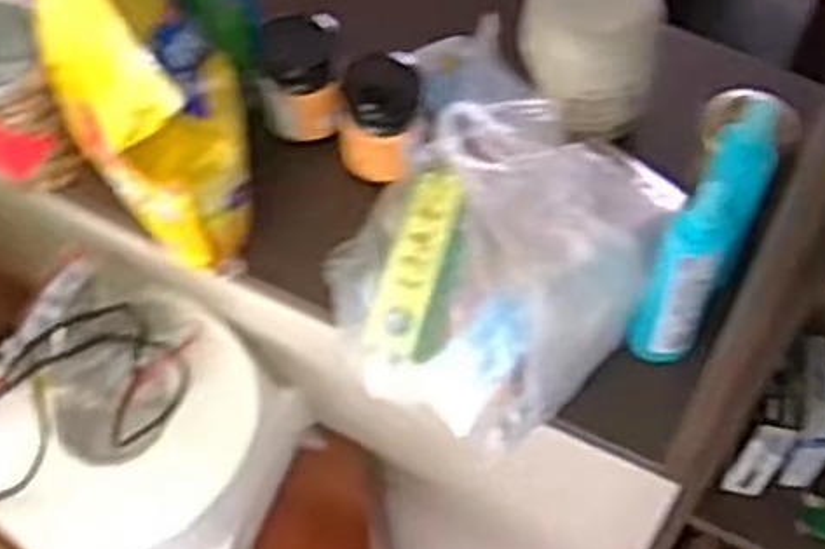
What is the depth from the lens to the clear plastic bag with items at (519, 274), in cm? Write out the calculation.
Edges: (602, 148), (404, 407)
Real span parallel to the image plane ≈ 23.3 cm
Apparent span = √((602 − 404)² + (407 − 148)²) = 326 px
Focal length ≈ 1180 px
Distance = focal length × real span / apparent span = 1180 × 23.3 / 326 = 84.3 cm
